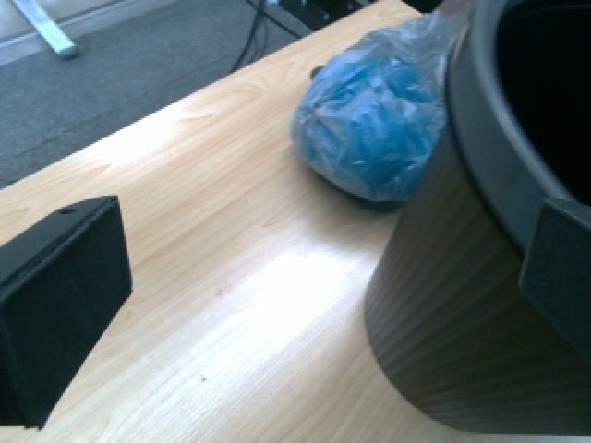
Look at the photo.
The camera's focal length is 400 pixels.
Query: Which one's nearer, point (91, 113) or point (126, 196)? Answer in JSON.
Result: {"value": "point (126, 196)"}
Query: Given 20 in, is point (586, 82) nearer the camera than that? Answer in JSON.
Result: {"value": true}
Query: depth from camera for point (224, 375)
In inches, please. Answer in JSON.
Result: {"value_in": 13.8}
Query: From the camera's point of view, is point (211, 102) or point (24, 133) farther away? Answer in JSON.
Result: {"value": "point (24, 133)"}
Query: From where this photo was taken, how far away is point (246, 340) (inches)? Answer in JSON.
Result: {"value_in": 14.5}
